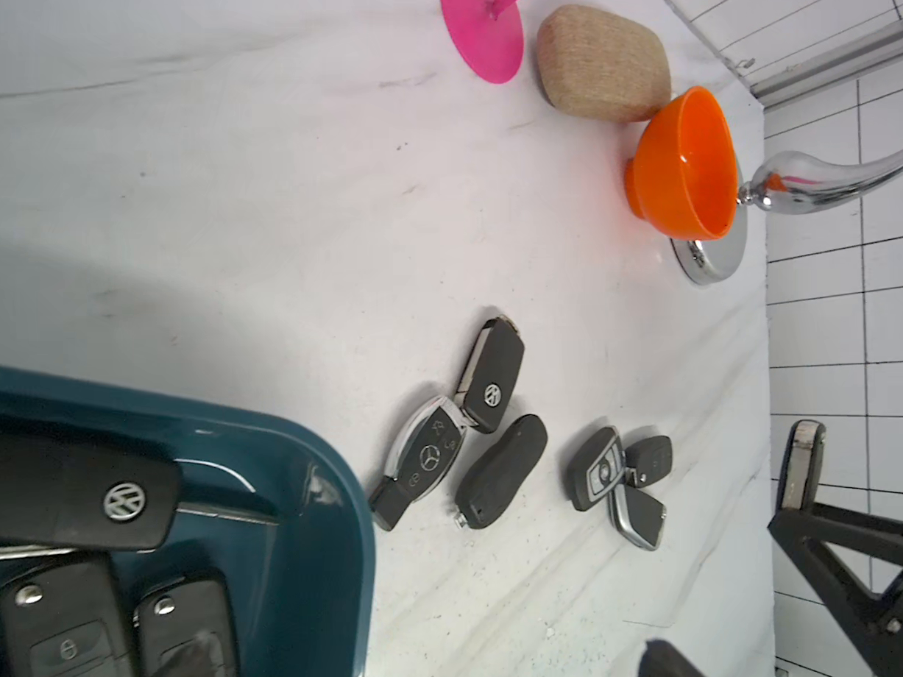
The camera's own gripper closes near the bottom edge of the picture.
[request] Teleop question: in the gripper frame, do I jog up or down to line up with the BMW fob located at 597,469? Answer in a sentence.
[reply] For pointing at the BMW fob located at 597,469, the required vertical shift in the tool frame is down.
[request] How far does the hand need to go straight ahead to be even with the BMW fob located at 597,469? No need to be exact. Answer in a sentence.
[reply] Along the gripper's pointing direction, the BMW fob located at 597,469 lies ahead of the fingertips by 23 centimeters.
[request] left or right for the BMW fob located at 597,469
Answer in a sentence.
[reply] From the hand's current position, the BMW fob located at 597,469 is to the right.
